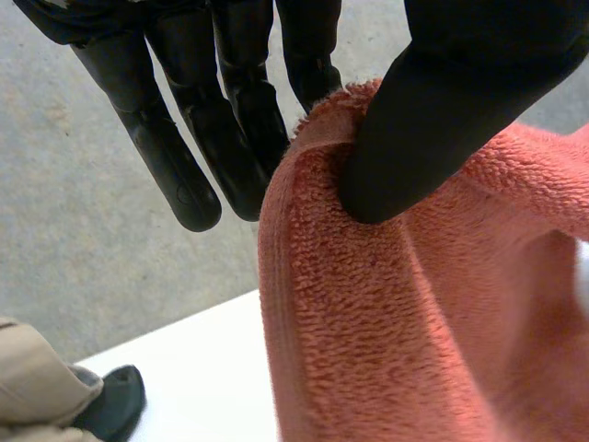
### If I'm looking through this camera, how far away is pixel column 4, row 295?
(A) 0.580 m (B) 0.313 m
A

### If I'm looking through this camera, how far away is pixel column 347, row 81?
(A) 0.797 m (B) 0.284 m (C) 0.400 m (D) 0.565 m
A

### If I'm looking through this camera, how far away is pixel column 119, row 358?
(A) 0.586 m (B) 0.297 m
A

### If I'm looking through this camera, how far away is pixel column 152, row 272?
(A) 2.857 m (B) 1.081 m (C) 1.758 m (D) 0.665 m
D

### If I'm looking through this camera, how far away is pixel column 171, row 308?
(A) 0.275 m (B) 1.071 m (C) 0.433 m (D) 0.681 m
D

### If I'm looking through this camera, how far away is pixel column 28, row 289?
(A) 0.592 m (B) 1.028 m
A

